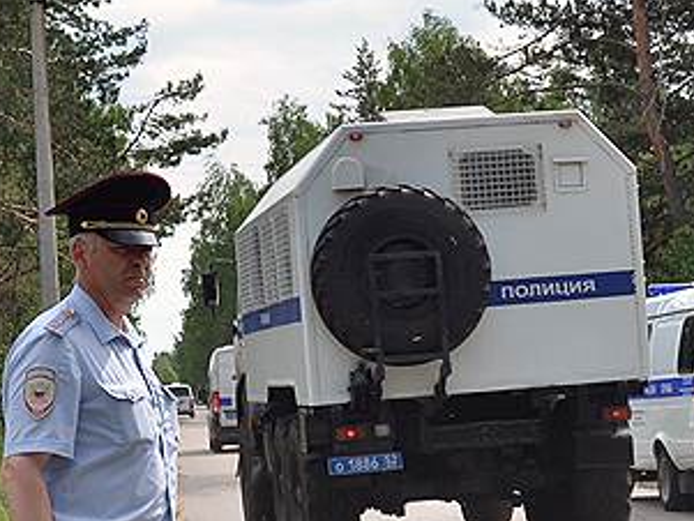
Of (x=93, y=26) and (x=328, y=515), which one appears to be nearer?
(x=328, y=515)

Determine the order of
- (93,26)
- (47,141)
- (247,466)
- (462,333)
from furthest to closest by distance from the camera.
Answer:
(93,26), (47,141), (247,466), (462,333)

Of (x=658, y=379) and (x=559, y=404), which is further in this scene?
(x=658, y=379)

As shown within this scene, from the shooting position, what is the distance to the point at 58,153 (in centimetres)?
4651

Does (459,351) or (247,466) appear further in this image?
(247,466)

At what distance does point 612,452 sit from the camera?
16.9 meters

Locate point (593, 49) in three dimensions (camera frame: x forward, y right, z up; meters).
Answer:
(45.57, 5.17, 4.42)

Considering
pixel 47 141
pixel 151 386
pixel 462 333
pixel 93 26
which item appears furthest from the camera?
pixel 93 26

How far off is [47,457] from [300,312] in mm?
11411

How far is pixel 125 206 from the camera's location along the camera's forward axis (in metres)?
5.48

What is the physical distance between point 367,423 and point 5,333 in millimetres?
43765

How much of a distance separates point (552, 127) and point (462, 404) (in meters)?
2.27

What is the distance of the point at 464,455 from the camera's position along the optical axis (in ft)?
55.7

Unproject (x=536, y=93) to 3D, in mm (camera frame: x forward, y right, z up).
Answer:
(50362, 4379, 3869)

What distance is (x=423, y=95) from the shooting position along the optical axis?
192 feet

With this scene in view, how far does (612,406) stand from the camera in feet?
55.6

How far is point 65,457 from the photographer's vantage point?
5212mm

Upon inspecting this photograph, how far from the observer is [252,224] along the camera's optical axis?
1976 cm

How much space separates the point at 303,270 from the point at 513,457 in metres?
2.33

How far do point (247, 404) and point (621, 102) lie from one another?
25053 millimetres

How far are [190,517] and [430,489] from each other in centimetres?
1031

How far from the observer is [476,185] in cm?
1680

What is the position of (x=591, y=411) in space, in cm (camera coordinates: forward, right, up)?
(1691, 191, -118)
